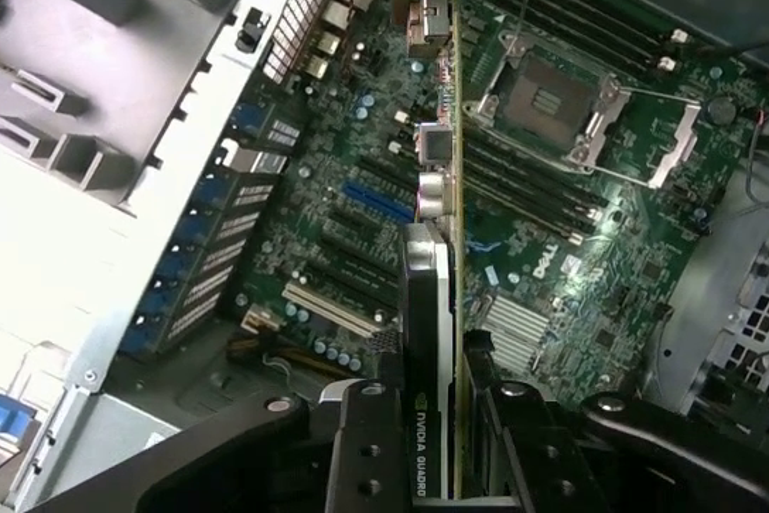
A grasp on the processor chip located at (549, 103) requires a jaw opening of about 0.056 meters.
